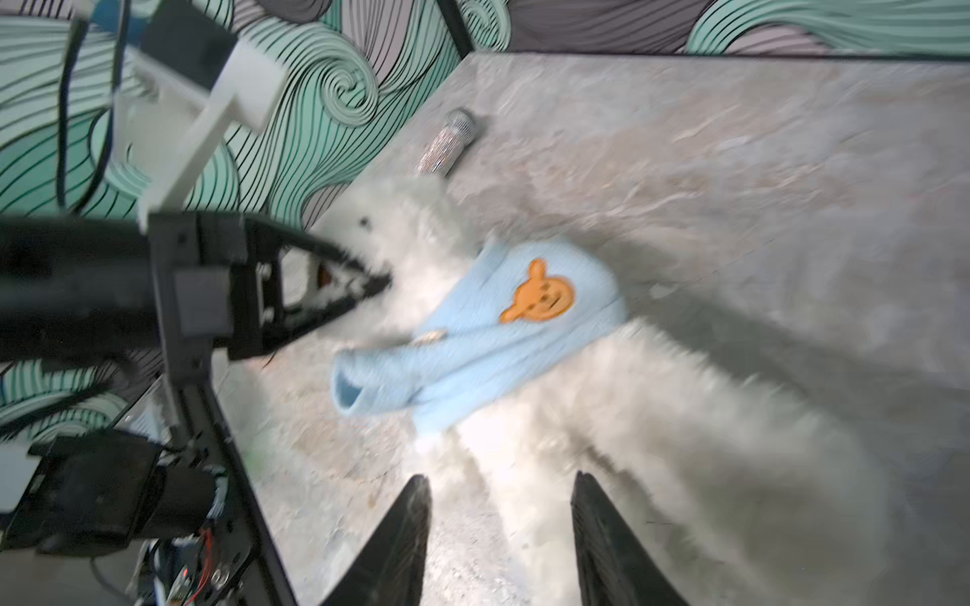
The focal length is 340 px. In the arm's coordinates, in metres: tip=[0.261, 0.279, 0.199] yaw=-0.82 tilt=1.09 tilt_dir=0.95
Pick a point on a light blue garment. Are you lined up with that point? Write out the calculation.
Light blue garment: at (442, 377)
Where the gripper would land, going straight down: (591, 521)
Offset right in the image ≈ -0.053 m
Offset up in the image ≈ 0.060 m
Image right, in the arm's axes = (cos(yaw), sin(yaw)) = (cos(-0.82), sin(-0.82)) = (0.682, -0.731)
Image up, in the arm's axes = (-sin(yaw), cos(yaw)) = (0.731, 0.682)
Move = offset right × image right + offset up × image up = -0.053 × (0.682, -0.731) + 0.060 × (0.731, 0.682) = (0.008, 0.080) m
Goal = tip + move = (0.261, 0.279) + (0.008, 0.080) = (0.269, 0.359) m
Length of the move = √(0.008² + 0.080²) = 0.080 m
Lined up (within 0.02 m)? 0.080 ≥ 0.02, so no
